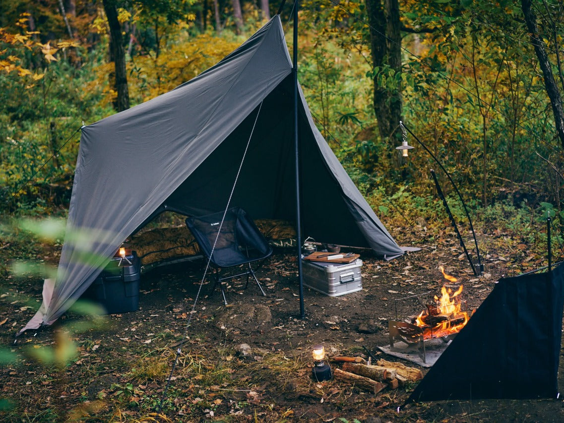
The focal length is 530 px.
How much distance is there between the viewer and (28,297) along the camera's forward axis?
5374mm

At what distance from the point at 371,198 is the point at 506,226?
1.95 meters

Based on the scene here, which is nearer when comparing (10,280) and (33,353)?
(33,353)

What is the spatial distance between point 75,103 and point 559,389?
11.3 metres

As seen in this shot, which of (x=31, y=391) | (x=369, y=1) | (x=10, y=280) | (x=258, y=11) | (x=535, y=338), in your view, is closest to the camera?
(x=535, y=338)

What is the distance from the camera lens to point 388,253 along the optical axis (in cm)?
566

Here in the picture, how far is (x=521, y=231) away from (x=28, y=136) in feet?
29.1

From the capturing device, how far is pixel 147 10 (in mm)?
7327

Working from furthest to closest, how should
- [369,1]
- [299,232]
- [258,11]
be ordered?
[258,11] > [369,1] > [299,232]

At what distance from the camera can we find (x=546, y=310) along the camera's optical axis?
271 centimetres

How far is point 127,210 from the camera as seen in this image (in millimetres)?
4301

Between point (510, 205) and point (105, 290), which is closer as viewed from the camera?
point (105, 290)

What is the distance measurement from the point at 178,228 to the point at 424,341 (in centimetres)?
372

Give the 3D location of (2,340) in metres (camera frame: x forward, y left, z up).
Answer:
(4.37, 2.33, -1.08)

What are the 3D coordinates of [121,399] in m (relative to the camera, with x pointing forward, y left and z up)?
(3.31, 1.01, -1.19)

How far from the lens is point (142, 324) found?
4.61m

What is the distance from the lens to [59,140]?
9.35m

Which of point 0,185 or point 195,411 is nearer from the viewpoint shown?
point 195,411

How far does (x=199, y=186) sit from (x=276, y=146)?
1.04 metres

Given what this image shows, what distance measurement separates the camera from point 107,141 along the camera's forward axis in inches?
197

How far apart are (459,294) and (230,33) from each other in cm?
1126

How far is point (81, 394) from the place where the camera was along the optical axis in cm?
343

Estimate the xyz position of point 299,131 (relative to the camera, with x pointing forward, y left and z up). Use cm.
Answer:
(538, -18, 82)
